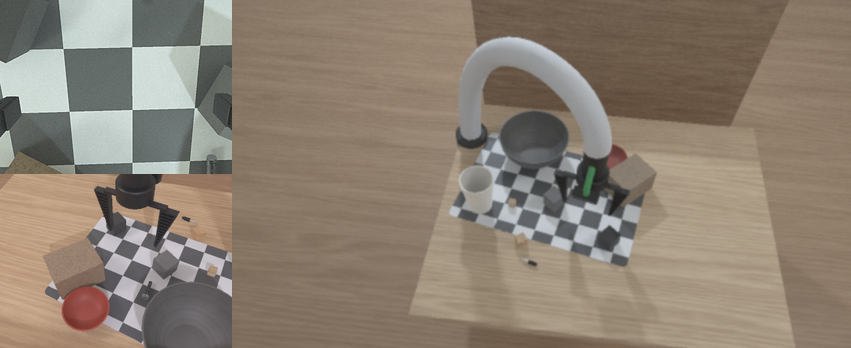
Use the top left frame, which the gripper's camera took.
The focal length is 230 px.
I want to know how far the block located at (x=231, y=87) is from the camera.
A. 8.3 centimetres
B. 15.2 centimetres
B
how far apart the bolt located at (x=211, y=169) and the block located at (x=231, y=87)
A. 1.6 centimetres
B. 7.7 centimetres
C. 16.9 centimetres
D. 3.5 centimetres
B
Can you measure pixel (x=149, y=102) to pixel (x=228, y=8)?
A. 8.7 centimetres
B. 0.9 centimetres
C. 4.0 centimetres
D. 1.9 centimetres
A
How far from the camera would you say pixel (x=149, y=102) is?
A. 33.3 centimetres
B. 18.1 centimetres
B
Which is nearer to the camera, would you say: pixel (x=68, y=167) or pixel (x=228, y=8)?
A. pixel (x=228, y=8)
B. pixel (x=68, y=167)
A
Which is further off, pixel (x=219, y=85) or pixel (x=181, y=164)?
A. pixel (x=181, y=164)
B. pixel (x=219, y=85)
A
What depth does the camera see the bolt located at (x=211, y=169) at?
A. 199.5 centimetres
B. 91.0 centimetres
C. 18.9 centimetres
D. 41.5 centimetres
C
